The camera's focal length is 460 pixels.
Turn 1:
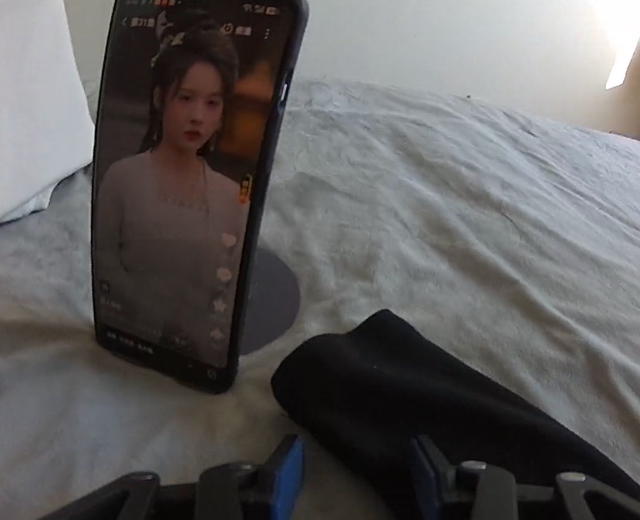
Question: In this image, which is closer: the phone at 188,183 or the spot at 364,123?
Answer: phone at 188,183

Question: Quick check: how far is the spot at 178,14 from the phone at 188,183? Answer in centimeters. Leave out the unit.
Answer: 6.2

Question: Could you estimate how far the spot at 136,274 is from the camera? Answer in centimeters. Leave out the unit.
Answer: 17.8

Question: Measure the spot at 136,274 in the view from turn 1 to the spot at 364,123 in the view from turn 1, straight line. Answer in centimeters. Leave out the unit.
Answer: 33.3

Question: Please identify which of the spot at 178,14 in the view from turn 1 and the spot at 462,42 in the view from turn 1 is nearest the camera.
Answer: spot at 178,14 in the view from turn 1

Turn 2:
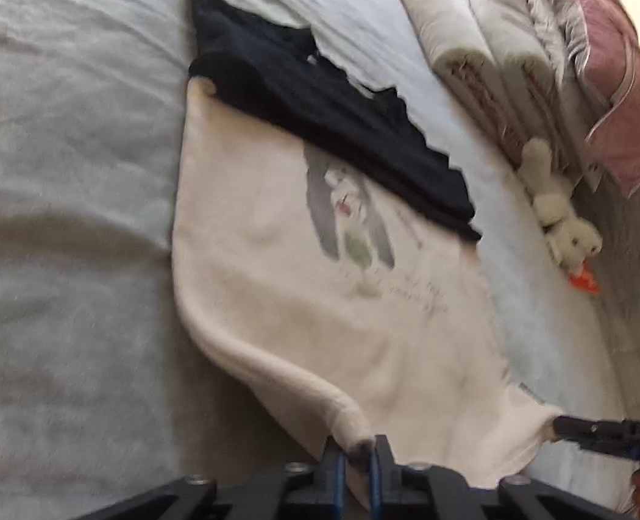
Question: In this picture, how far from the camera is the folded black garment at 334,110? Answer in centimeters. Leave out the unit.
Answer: 40.5

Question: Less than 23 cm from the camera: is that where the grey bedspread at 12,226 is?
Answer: yes

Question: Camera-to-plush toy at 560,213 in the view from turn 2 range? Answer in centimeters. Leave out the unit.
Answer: 93.9

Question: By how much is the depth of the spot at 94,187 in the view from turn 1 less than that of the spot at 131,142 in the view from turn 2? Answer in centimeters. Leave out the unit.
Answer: 5.5

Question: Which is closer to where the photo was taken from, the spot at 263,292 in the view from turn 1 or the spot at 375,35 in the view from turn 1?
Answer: spot at 263,292 in the view from turn 1

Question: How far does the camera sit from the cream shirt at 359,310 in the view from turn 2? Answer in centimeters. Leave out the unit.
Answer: 29.4

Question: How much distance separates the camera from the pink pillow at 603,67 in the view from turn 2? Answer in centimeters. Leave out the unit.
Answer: 74.0

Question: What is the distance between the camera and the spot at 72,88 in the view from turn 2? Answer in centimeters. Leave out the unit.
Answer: 20.8

